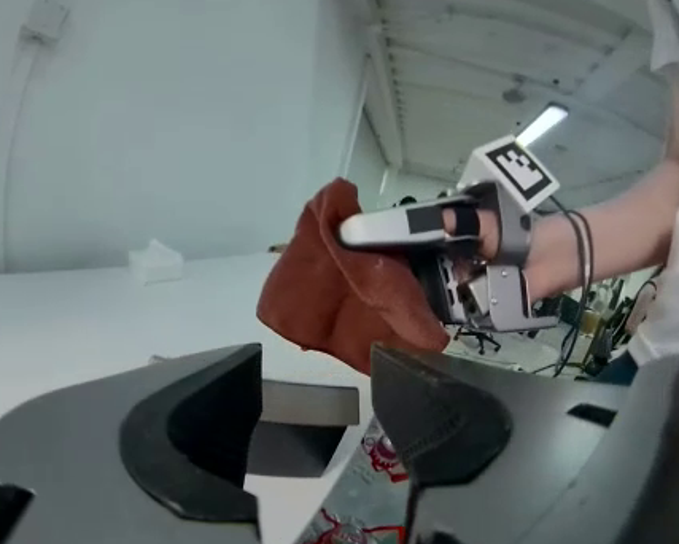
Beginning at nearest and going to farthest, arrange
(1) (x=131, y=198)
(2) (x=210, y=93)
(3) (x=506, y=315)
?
(3) (x=506, y=315), (1) (x=131, y=198), (2) (x=210, y=93)

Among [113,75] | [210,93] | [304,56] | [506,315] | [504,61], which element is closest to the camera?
[506,315]

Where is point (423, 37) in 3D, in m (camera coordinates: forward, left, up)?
(1.339, -0.750, 1.825)

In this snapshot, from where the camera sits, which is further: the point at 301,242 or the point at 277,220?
the point at 277,220

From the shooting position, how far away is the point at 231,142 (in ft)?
2.292

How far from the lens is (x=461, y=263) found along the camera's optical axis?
206mm

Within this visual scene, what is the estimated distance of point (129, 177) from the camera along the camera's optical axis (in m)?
0.425

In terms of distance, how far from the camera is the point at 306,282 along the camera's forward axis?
0.614 feet

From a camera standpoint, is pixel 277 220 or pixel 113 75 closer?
pixel 113 75

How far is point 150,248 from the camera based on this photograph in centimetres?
42.3

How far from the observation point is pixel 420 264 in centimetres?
21.7

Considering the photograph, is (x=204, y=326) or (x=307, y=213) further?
(x=204, y=326)

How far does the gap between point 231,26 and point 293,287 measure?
2.832 feet

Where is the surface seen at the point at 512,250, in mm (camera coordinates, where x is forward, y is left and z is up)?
(154, -123, 12)

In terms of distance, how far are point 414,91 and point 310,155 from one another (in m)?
1.896

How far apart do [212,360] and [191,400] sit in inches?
0.78

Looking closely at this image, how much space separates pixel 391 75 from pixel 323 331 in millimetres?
2731

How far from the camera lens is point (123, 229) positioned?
46.0 centimetres

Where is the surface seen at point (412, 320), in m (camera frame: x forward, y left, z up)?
(0.168, -0.051, -0.034)

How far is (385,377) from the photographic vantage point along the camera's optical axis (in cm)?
9.3

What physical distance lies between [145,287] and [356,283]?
0.455 meters

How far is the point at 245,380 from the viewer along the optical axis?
81 millimetres

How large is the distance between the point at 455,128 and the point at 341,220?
356.4 centimetres
